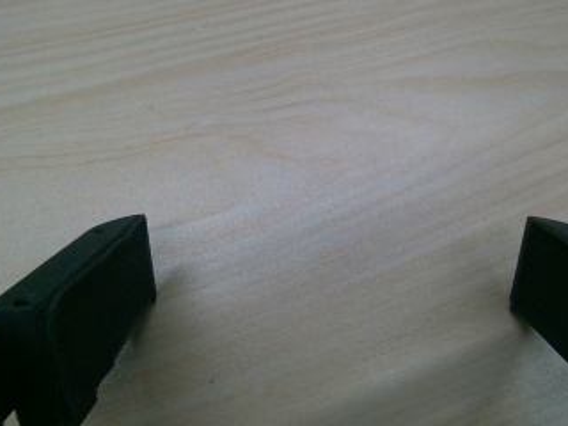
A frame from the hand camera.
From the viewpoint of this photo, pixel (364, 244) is 107 millimetres away.
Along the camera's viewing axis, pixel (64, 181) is 120 millimetres out.
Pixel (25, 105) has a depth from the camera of 134 millimetres.
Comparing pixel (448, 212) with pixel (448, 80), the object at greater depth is pixel (448, 80).
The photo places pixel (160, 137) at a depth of 126 millimetres.
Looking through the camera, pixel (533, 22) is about 145 millimetres away.
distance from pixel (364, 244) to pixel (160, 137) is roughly 73 millimetres
